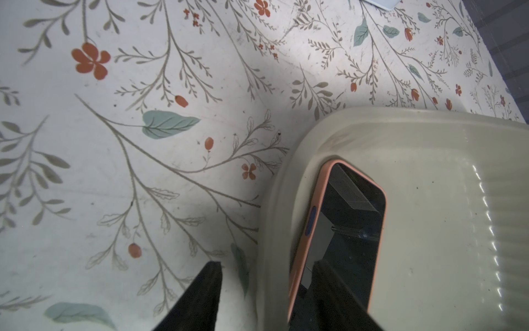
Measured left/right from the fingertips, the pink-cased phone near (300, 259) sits 2.5 centimeters to the right.
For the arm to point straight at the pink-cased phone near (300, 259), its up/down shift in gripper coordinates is 2.3 centimeters down.
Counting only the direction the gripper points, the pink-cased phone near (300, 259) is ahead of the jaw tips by 2.3 centimeters.
